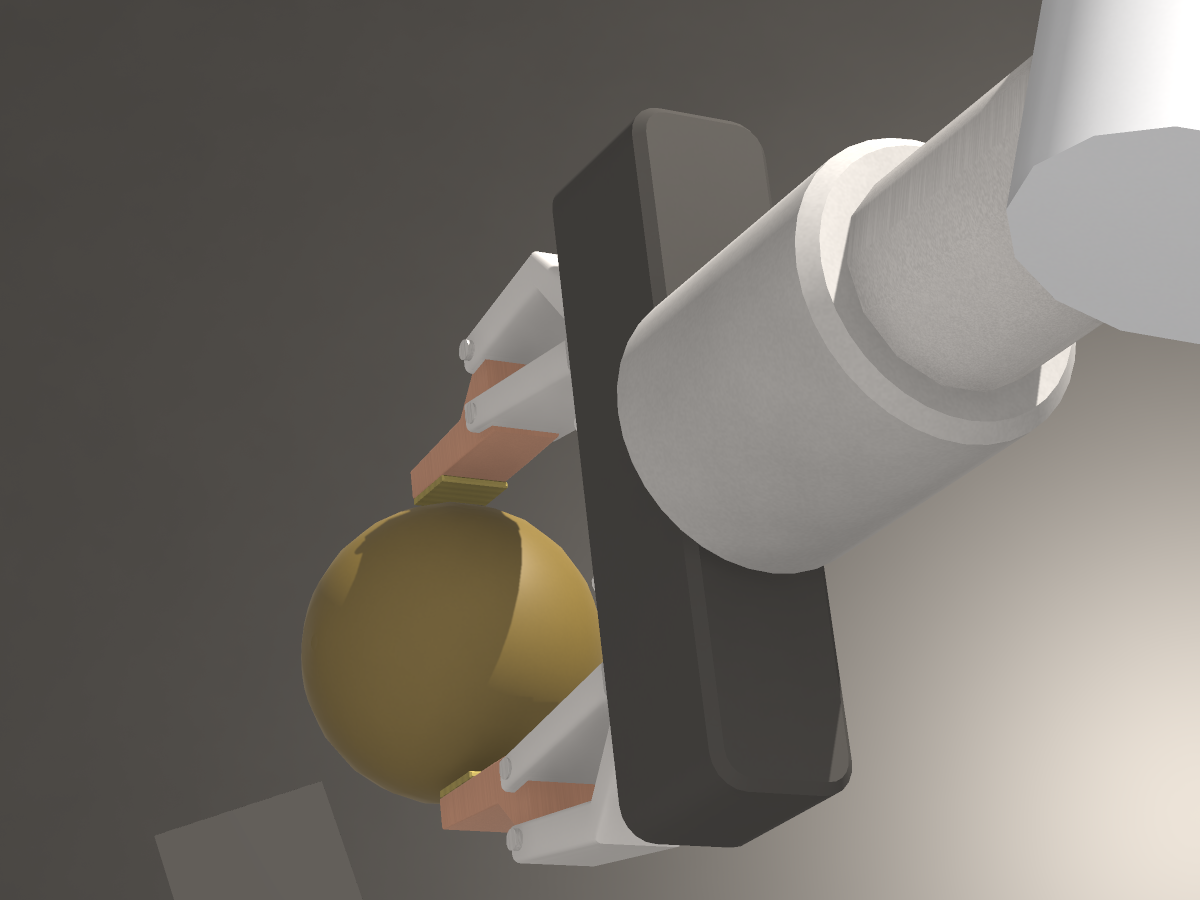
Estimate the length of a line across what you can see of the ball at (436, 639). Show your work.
Actual size ~ 6.5 cm
Edge pixels: (331, 742), (545, 535)
Size in the image = sqrt((545 - 331)**2 + (742 - 535)**2) = 298 px
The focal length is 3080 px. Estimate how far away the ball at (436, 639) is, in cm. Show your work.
Distance from the camera = focal length * actual size / size in the image = 3080 * 6.5 / 298 = 67.2 cm
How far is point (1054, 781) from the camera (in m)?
1.828
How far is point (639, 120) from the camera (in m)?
0.603
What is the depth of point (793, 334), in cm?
52.0
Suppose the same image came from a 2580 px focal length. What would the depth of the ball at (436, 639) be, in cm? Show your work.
Distance from the camera = focal length * actual size / size in the image = 2580 * 6.5 / 298 = 56.3 cm
